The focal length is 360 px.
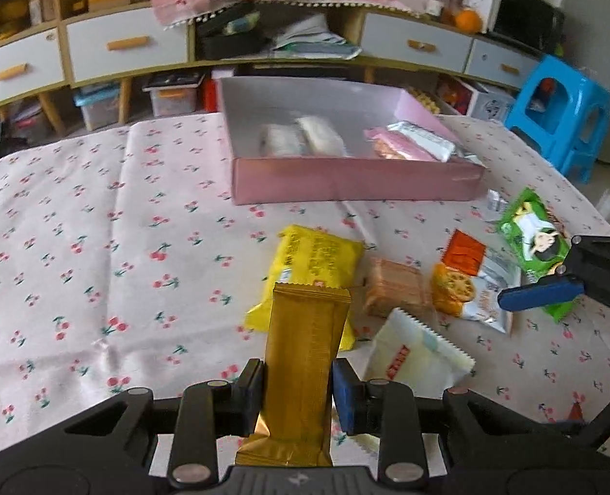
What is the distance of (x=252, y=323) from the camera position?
212 millimetres

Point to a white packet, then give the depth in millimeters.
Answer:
[417,357], 200 millimeters

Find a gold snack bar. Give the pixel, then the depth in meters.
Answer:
[303,357], 0.157 meters

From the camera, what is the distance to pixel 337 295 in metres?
0.18

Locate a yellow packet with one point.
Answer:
[315, 265]

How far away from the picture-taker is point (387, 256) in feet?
0.92

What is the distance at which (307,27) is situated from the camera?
1.03 m

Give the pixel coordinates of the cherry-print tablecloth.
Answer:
(72, 270)

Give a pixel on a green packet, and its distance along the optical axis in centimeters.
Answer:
[535,240], 27.2 centimeters

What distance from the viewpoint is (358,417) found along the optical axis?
0.10 m

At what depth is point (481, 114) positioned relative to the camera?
136.2cm

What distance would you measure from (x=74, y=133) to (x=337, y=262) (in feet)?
3.83

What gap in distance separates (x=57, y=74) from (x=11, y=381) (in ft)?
3.44

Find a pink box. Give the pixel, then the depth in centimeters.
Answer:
(349, 180), 30.4 centimeters

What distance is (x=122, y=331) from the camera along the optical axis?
20.3cm

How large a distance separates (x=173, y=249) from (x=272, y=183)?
0.09 meters

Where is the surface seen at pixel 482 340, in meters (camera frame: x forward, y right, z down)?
(0.233, 0.129, 0.065)

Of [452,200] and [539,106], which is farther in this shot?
[539,106]

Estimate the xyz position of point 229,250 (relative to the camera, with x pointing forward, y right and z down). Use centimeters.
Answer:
(26.1, -5.5, 0.2)

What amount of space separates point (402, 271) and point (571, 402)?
0.17 meters

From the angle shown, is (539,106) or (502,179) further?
(539,106)

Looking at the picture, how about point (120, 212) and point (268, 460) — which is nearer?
point (268, 460)

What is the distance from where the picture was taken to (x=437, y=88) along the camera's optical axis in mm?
1523
